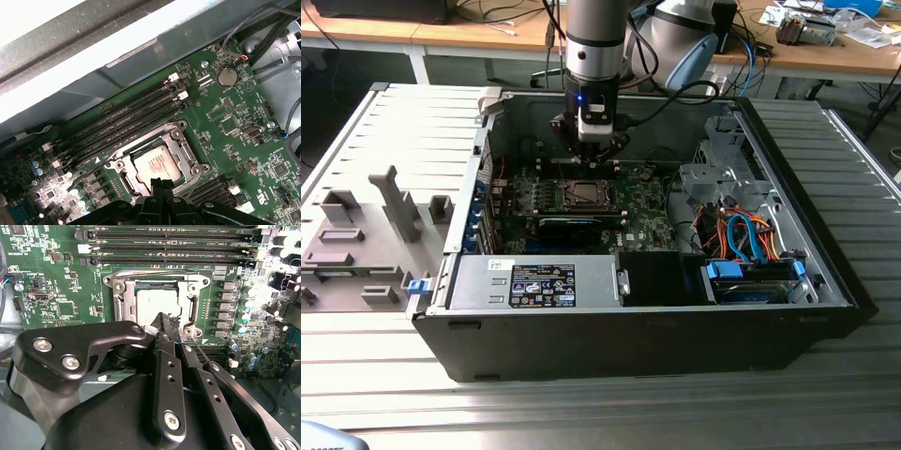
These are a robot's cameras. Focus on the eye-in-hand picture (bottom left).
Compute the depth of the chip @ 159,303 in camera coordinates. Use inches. 7.5 inches
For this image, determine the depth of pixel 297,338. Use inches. 8.3 inches
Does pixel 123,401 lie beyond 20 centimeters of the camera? Nope
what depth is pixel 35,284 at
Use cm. 18.3 centimeters
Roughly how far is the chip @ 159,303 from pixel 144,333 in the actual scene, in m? 0.082 meters
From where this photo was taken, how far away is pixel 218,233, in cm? 16.8 centimeters
